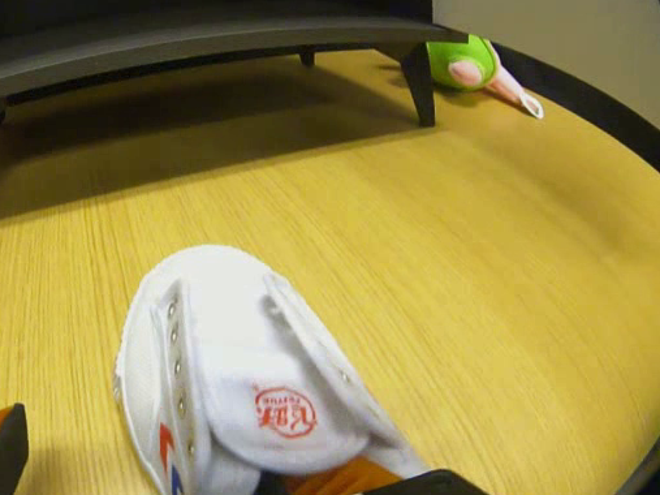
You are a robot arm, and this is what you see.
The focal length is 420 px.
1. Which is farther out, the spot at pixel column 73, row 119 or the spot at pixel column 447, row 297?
The more distant is the spot at pixel column 73, row 119.
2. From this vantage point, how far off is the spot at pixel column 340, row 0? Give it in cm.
I'd estimate 39.2cm.
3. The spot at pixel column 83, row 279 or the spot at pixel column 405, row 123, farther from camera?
It's the spot at pixel column 405, row 123.
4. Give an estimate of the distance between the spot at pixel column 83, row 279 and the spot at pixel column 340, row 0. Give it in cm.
The distance is about 41.2cm.
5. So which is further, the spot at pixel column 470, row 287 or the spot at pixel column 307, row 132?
The spot at pixel column 307, row 132 sits farther back.
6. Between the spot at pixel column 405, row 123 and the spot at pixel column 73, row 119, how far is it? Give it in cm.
They're about 37.2cm apart.
